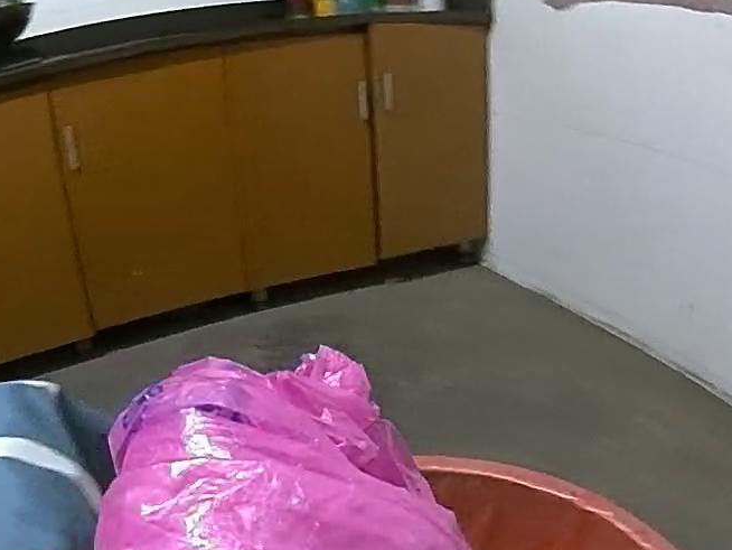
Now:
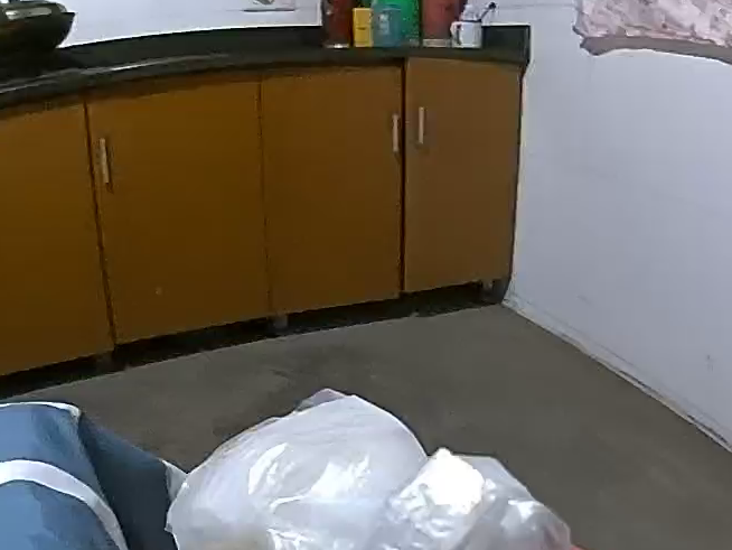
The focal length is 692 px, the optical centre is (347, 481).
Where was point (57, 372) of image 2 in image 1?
[39, 361]
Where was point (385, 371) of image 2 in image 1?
[366, 336]
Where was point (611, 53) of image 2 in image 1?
[576, 7]
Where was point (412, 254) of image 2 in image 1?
[387, 220]
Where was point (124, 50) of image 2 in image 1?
[86, 37]
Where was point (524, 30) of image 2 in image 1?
out of view
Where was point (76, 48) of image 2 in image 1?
[37, 38]
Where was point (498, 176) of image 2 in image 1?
[469, 137]
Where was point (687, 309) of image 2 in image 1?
[667, 258]
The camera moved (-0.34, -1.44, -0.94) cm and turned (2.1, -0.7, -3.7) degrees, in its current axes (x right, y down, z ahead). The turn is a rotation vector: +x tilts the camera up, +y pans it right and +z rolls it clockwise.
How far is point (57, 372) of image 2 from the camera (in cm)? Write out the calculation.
Match in image 1: (39, 361)
Lens distortion: too large to triangulate
Depth ≈ 170.5 cm
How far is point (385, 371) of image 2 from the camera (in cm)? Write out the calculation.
Match in image 1: (366, 336)
Lens distortion: small
Corrected for the turn = (366, 336) rotated by (-2.1, 0.7, 3.7) degrees = (383, 364)
Parallax in y = 364 − 371 = -7 px, too small to triangulate
Depth ≈ 167.1 cm
